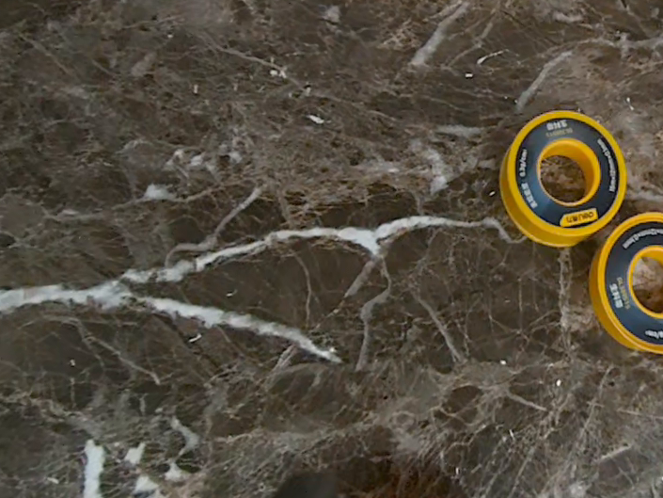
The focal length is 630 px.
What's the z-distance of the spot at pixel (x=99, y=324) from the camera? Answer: 0.29 metres
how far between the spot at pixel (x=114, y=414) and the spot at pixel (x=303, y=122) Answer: 0.13 metres
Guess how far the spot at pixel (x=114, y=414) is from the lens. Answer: 0.29 metres
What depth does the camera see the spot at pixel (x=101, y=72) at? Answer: 0.31 metres
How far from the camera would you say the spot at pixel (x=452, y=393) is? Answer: 0.27 metres
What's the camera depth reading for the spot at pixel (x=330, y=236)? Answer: 0.29 metres
